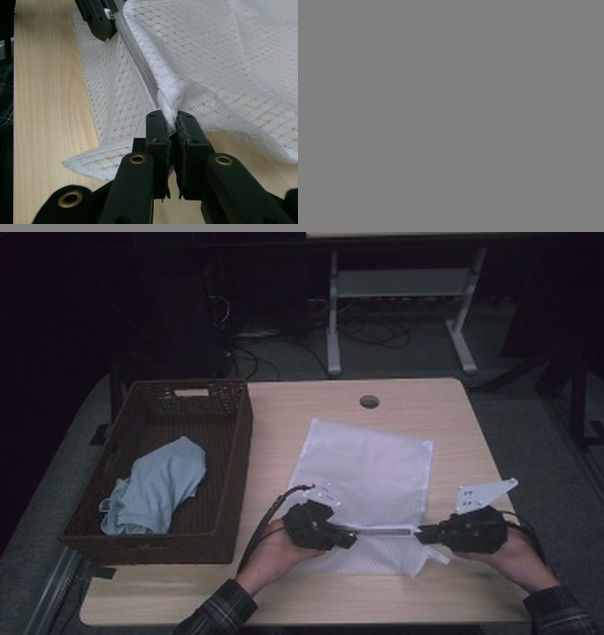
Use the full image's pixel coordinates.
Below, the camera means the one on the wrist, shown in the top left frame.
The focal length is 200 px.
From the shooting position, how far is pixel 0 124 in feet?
0.932

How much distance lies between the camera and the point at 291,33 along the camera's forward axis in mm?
221

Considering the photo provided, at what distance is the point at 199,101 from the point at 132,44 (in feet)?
0.214

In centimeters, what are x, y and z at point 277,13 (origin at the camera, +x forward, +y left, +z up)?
(23.6, -15.1, 11.5)

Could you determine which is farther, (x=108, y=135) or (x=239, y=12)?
(x=239, y=12)

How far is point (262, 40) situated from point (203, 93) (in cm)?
15.1

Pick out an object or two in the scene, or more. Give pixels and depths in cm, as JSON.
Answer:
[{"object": "zipper", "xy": [138, 61], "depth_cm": 13.5}]

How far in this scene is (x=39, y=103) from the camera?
211mm

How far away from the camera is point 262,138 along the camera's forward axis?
0.135m

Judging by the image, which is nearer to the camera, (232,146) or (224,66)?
(232,146)

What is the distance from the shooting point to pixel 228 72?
7.42 inches

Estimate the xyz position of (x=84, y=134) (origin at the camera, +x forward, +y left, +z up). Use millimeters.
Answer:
(182, 58, -20)

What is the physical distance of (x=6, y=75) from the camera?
12.47 inches

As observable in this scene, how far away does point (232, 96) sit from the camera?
16.6 cm

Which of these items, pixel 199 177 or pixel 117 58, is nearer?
pixel 199 177

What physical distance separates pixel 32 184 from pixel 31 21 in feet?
0.841

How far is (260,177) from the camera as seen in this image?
0.141m

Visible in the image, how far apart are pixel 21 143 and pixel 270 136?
0.207 m
